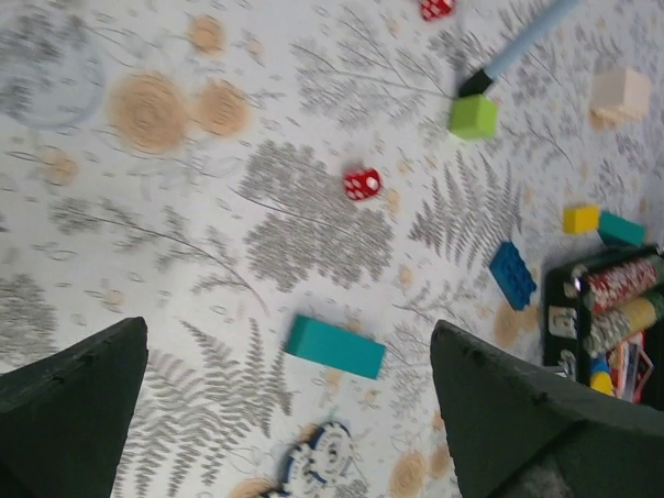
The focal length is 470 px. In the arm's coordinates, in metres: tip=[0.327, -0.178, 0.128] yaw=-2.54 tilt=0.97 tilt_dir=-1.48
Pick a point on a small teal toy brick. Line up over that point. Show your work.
Small teal toy brick: pixel (319, 343)
Spot straight below the gripper: (153, 290)
Offset right in the picture ≈ 0.101 m
Offset up in the picture ≈ -0.038 m
Picture right, in the arm's axes = (cos(yaw), sin(yaw)) = (cos(-2.54), sin(-2.54)) = (-0.824, -0.566)
Picture up, in the arm's axes = (-sin(yaw), cos(yaw)) = (0.566, -0.824)
Move = offset right × picture right + offset up × picture up = 0.101 × (-0.824, -0.566) + (-0.038) × (0.566, -0.824) = (-0.105, -0.026) m
New position = tip + move = (0.327, -0.178) + (-0.105, -0.026) = (0.222, -0.204) m
Distance to move = √((-0.105)² + (-0.026)²) = 0.108 m
Already lined up (within 0.02 m)? 0.108 ≥ 0.02, so no
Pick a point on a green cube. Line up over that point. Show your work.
Green cube: pixel (475, 112)
Spot straight below the gripper: (153, 290)
Offset right in the picture ≈ 0.238 m
Offset up in the picture ≈ 0.122 m
Picture right, in the arm's axes = (cos(yaw), sin(yaw)) = (cos(-2.54), sin(-2.54)) = (-0.824, -0.566)
Picture up, in the arm's axes = (-sin(yaw), cos(yaw)) = (0.566, -0.824)
Move = offset right × picture right + offset up × picture up = 0.238 × (-0.824, -0.566) + 0.122 × (0.566, -0.824) = (-0.127, -0.235) m
New position = tip + move = (0.327, -0.178) + (-0.127, -0.235) = (0.200, -0.413) m
Distance to move = √((-0.127)² + (-0.235)²) = 0.267 m
Already lined up (within 0.02 m)? 0.267 ≥ 0.02, so no
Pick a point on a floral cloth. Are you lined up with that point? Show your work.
Floral cloth: pixel (89, 151)
Spot straight below the gripper: (153, 290)
Offset right in the picture ≈ -0.030 m
Offset up in the picture ≈ 0.069 m
Picture right, in the arm's axes = (cos(yaw), sin(yaw)) = (cos(-2.54), sin(-2.54)) = (-0.824, -0.566)
Picture up, in the arm's axes = (-sin(yaw), cos(yaw)) = (0.566, -0.824)
Move = offset right × picture right + offset up × picture up = -0.030 × (-0.824, -0.566) + 0.069 × (0.566, -0.824) = (0.064, -0.040) m
New position = tip + move = (0.327, -0.178) + (0.064, -0.040) = (0.391, -0.218) m
Distance to move = √(0.064² + (-0.040)²) = 0.075 m
Lined up (within 0.02 m)? 0.075 ≥ 0.02, so no
